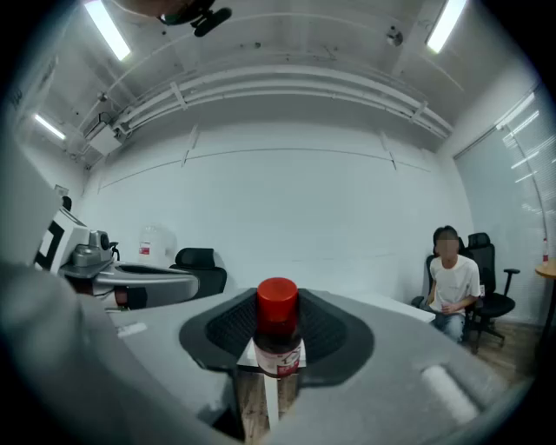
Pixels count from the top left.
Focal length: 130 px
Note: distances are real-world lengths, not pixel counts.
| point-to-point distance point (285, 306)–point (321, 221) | 1.046 metres |
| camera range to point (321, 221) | 1.074 metres |
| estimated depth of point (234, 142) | 1.288 metres |
